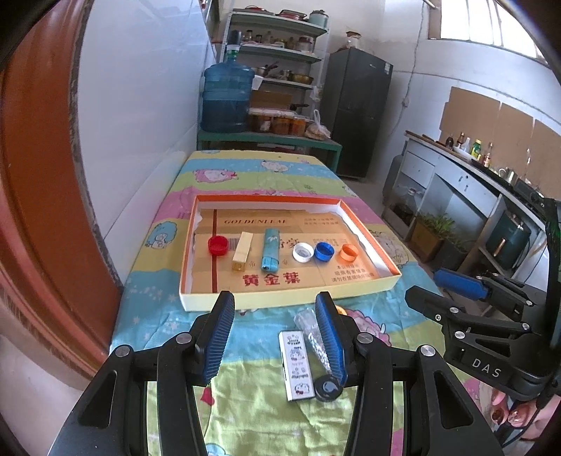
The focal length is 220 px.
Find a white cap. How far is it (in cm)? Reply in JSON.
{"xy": [303, 252], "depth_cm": 33.1}
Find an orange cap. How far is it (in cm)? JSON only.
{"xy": [350, 252], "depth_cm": 35.3}
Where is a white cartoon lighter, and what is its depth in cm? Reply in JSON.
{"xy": [296, 364], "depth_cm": 18.9}
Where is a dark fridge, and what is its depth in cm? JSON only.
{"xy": [353, 112], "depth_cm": 182.5}
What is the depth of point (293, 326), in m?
0.236
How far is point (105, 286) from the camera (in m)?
0.183
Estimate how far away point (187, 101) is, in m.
0.587
